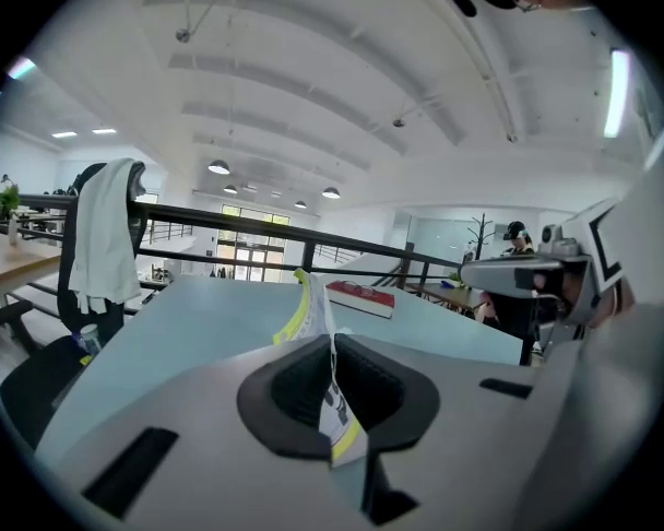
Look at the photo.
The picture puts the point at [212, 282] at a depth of 57 centimetres.
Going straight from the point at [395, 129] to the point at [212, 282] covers 438 centimetres.
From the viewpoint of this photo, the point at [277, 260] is 737 centimetres away.
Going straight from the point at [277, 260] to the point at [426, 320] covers 737 centimetres.
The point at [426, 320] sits 60 centimetres from the camera.
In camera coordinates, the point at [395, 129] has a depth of 291 centimetres.
